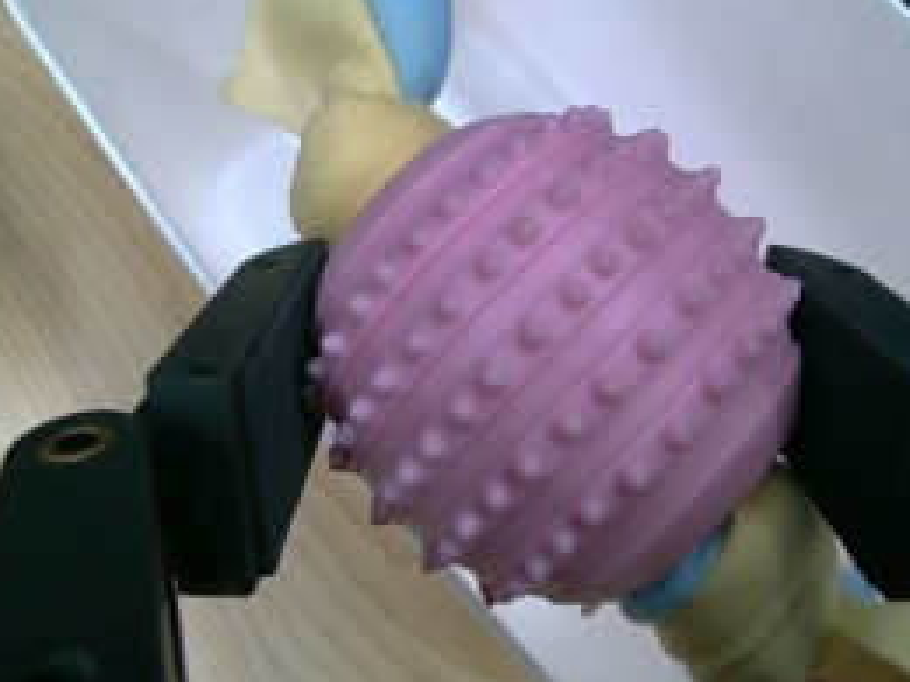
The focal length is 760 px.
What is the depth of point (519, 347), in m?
0.075
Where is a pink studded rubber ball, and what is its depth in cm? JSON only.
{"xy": [558, 361], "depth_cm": 7.4}
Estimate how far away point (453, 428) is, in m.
0.077
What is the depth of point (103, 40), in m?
0.228
